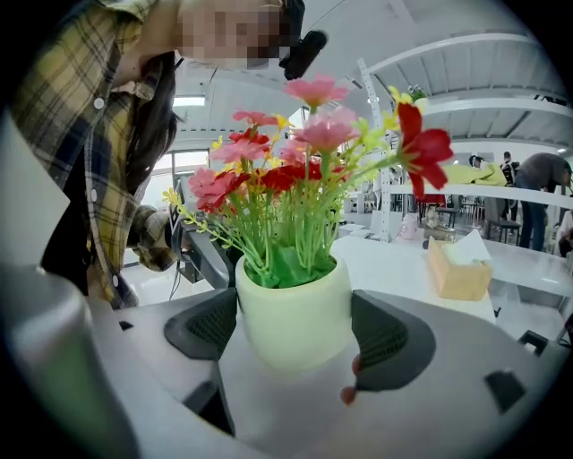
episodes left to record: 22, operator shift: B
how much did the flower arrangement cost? can't tell from the photo
What's the camera depth reading for the spot at pixel (287, 100) (m)? Digits only. 1.97
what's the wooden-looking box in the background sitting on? a white table
Need to know if the spot seen at (293, 305) is further from the camera than the spot at pixel (213, 140). Answer yes or no. No.
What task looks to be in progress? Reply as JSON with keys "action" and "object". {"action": "gripping", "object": "potted flowers"}
Report the depth value at the spot at pixel (263, 104). Answer in m. Digits only. 2.22
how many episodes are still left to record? 22 episodes
From the camera, how far is the spot at pixel (231, 109) (m)? Digits only. 2.22
